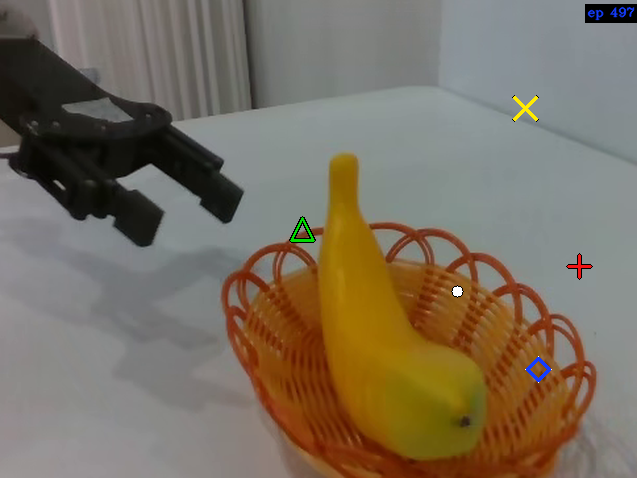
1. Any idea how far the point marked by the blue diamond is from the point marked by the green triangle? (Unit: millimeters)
231 mm
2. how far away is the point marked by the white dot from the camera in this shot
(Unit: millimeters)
382 mm
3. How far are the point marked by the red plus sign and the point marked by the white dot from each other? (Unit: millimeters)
109 mm
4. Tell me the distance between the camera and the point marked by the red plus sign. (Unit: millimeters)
454 mm
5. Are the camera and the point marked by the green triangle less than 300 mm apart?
nope
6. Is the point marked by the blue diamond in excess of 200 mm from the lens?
yep
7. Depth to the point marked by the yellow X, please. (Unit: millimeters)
699 mm
